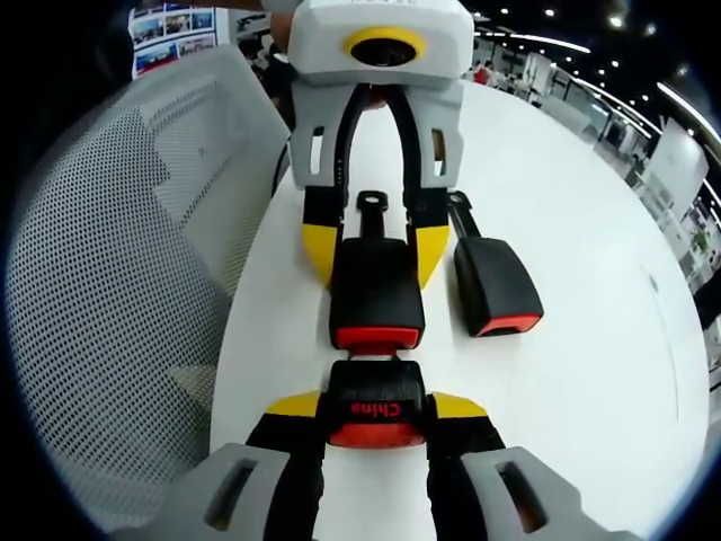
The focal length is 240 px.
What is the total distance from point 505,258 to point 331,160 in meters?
0.137

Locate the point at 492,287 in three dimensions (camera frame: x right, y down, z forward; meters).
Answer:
(0.081, 0.006, 0.141)

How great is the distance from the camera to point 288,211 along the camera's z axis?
0.216 metres

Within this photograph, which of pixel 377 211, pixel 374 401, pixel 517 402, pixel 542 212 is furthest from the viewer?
pixel 542 212

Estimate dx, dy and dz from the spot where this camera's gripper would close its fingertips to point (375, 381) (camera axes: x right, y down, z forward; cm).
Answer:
(0.0, -1.1, -1.6)

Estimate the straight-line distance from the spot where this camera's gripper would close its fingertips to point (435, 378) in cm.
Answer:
4.1

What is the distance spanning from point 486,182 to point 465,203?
0.082 metres

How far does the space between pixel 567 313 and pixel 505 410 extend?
11.6cm

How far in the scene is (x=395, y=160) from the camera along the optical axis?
0.279 m

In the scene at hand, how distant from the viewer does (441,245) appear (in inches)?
6.05

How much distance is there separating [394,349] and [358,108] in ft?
0.479

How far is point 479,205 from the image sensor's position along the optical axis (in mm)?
236

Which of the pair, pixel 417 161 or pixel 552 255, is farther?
pixel 552 255

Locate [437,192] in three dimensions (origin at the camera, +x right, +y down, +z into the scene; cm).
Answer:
(4.3, -5.4, 13.7)

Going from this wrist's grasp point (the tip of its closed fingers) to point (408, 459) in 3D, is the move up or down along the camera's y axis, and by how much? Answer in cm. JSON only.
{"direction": "down", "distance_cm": 4.5}

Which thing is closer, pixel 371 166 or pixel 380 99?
pixel 380 99

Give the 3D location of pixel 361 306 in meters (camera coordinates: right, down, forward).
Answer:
(-0.004, 0.016, 0.134)

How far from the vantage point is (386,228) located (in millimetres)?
206

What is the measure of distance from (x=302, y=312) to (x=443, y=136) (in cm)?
14.7

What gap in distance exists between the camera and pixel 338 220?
0.143m

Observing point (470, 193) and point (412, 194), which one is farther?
point (470, 193)

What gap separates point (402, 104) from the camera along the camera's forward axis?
11.2cm

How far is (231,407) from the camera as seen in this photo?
0.393 ft

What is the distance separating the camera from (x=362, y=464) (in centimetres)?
10.8

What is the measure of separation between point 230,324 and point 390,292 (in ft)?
0.383

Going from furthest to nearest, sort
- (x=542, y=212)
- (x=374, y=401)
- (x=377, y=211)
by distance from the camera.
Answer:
(x=542, y=212) → (x=377, y=211) → (x=374, y=401)

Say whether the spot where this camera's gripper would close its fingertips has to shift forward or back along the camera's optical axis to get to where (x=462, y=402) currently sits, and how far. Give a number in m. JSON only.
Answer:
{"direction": "back", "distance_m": 0.035}
